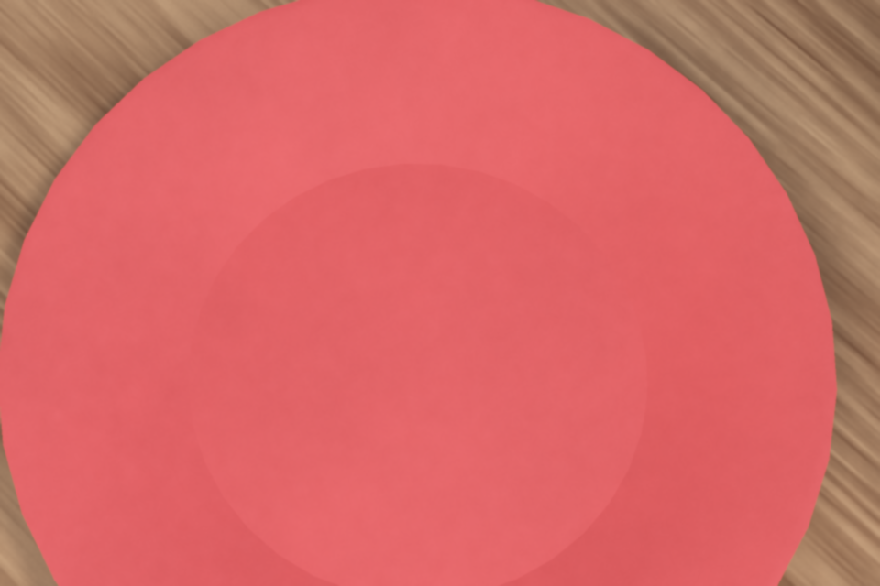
Operator: What's the distance from my viewpoint to point <433, 583>? A rough figure will do. Tell me briefly.
Robot: It's roughly 44 cm from the lens.
Operator: In three-dimensional space, how far apart are the plate at <417, 318> and point <743, 260>? A rough figure will do. Tell me briefly.
Robot: Estimated: 9 cm.
Operator: Report the depth value at the plate at <417, 318>. A rough figure will do. Tell me briefly.
Robot: Around 46 cm.
Operator: What's the depth of point <850, 358> in this frame? A rough figure will do. Tell me briefly.
Robot: It's 46 cm away.
Operator: Looking at this photo, what's the depth of point <795, 558>? A rough figure will do. Tell me briefly.
Robot: 44 cm.
Operator: From the camera, how far is point <92, 482>? A rough figure will do. Tell me briefly.
Robot: Looks like 43 cm.
Operator: If you stretched a string from point <795, 558> straight to point <850, 358>, how long would it be? A rough figure will do. Tell me briefly.
Robot: It's about 6 cm.
